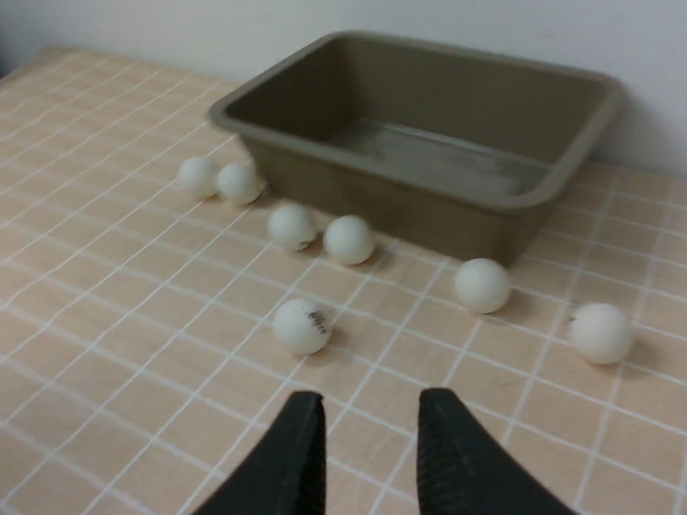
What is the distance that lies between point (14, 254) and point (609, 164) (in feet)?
1.786

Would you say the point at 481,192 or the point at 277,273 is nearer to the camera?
the point at 481,192

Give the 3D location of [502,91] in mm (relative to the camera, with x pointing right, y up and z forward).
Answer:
(149, 155, 610)

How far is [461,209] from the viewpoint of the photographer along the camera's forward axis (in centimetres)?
46.6

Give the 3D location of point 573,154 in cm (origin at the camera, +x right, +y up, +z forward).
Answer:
(16.6, 7.5, 47.0)

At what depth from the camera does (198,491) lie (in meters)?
0.379

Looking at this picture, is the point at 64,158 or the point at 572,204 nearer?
the point at 572,204

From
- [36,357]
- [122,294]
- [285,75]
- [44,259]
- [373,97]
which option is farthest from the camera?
[373,97]

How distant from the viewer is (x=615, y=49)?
558mm

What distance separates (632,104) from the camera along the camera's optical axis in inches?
22.76

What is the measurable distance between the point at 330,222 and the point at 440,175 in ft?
0.395

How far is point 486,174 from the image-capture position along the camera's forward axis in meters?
0.612

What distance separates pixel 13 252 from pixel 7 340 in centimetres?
11.6

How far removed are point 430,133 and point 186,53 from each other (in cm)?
36.9

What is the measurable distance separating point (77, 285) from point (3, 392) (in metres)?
0.110

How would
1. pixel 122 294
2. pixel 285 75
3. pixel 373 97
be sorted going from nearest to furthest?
pixel 122 294
pixel 285 75
pixel 373 97

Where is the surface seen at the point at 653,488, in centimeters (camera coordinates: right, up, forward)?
(17.3, -12.9, 36.0)

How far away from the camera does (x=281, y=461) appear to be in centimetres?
8.9

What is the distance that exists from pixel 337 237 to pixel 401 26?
0.889ft

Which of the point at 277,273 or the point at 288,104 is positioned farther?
the point at 288,104

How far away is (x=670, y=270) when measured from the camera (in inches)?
19.51

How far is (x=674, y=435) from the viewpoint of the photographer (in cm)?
38.4

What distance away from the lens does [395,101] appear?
2.237 feet
